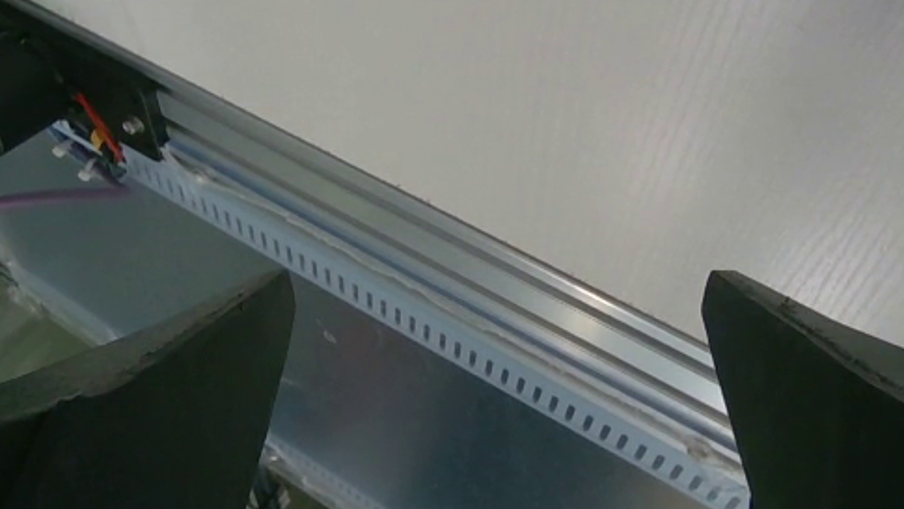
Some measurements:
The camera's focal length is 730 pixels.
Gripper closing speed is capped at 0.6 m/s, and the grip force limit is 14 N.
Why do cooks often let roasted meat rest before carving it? Resting helps the meat keep more of its juices when it is cut.
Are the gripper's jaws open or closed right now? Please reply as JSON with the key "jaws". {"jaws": "open"}
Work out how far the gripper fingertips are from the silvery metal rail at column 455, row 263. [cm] About 24.9 centimetres.
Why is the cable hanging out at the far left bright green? It's purple, not green.
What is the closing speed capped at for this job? 0.6 m/s
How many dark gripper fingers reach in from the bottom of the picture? Two dark gripper fingers can be seen.
